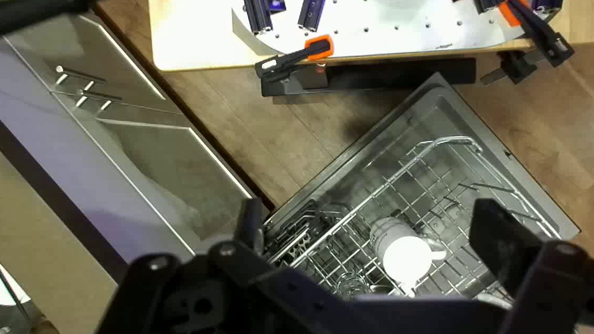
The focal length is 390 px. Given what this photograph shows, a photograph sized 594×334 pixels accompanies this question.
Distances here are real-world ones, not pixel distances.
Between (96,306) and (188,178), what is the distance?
1.665 ft

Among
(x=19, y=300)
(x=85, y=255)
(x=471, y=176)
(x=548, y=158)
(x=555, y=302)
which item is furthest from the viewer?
(x=548, y=158)

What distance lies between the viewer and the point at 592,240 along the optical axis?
1.272m

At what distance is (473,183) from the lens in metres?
1.078

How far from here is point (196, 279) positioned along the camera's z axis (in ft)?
0.363

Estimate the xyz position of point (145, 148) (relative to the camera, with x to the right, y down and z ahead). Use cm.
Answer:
(-33.1, -3.9, 84.4)

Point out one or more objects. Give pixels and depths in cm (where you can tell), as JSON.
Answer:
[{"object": "plate", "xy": [493, 301]}, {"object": "white mug", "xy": [407, 258], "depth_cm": 64.3}, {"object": "wire dishwasher rack", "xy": [354, 212]}]

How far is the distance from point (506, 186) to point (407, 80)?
45.9 cm

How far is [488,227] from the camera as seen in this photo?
147 millimetres

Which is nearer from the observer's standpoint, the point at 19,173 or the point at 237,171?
the point at 19,173

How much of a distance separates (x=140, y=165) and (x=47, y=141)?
222 millimetres

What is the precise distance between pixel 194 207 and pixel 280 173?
2.191 ft

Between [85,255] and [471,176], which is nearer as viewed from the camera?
[85,255]

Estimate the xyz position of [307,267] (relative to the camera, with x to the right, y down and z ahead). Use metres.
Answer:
(0.022, 0.215, 0.822)

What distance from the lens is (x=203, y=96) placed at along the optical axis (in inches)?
58.04

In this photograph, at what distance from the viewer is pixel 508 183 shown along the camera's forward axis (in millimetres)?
1055

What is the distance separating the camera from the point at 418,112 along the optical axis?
1.142 meters

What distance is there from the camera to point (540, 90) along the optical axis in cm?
125.0
